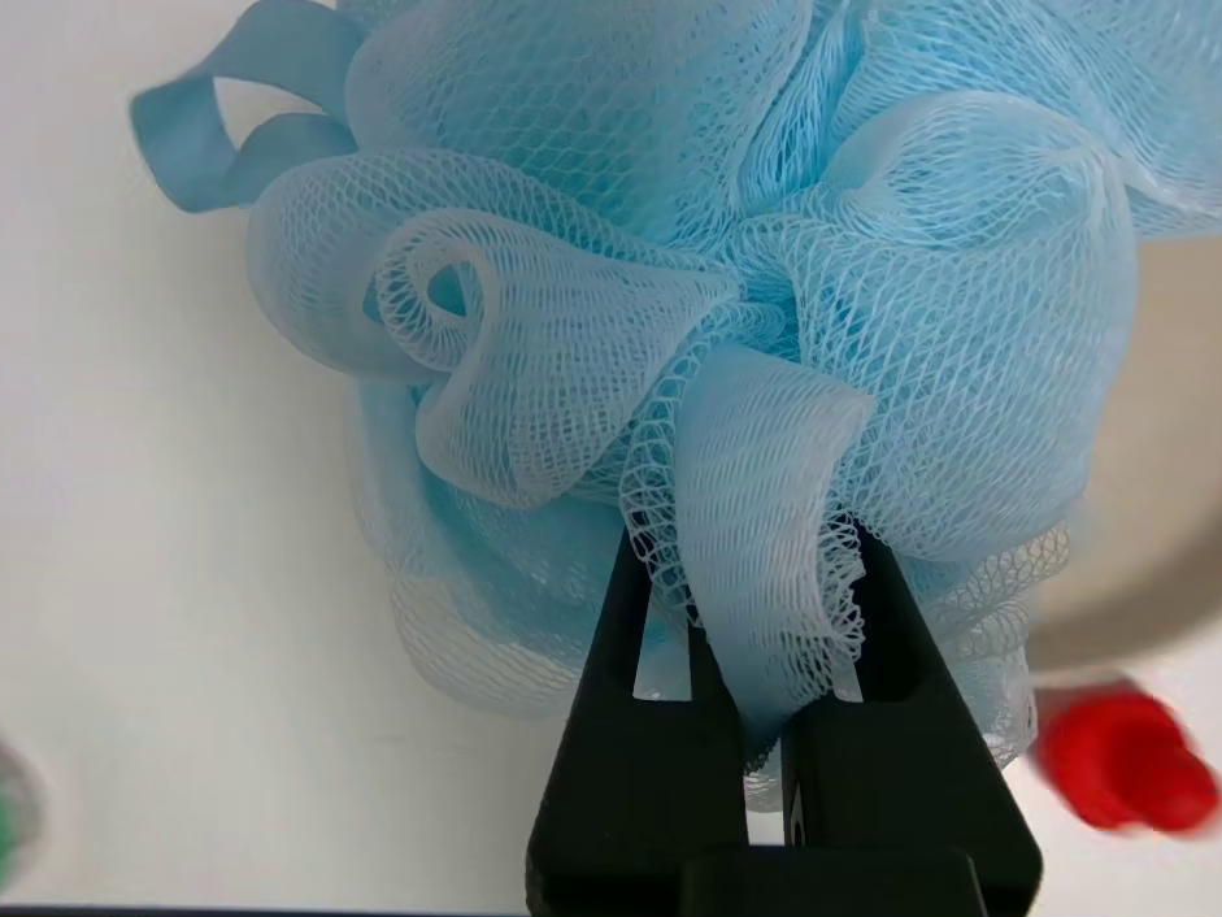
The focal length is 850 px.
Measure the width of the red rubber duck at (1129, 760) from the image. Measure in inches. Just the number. 1.8
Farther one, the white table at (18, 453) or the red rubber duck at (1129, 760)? white table
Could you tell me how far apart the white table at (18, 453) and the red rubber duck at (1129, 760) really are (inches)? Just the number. 15.7
